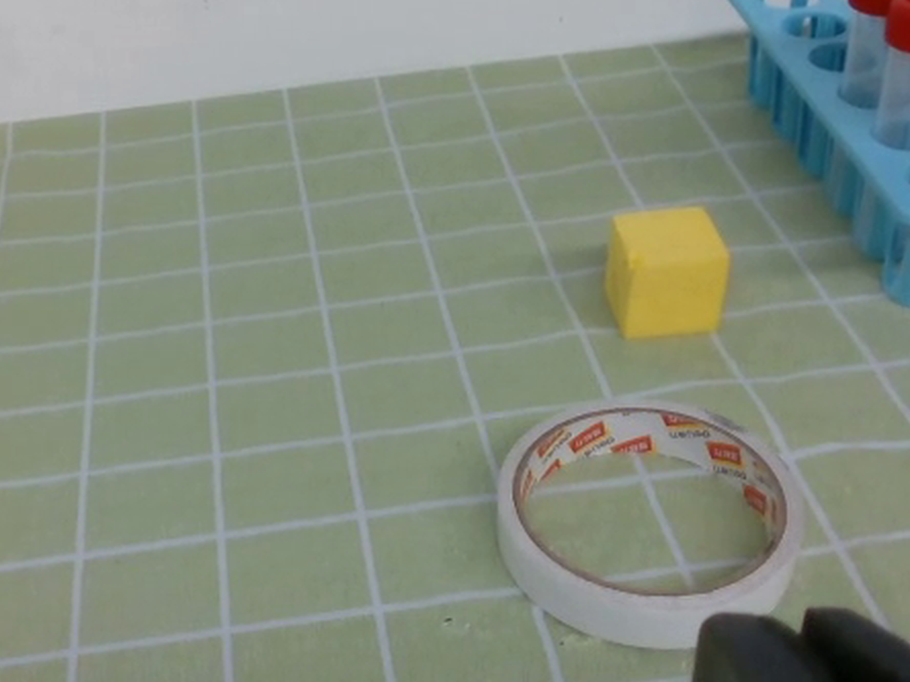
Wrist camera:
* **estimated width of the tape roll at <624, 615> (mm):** 96
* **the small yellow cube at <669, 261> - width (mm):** 50
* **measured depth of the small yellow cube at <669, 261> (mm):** 488
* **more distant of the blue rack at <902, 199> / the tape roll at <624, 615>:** blue rack
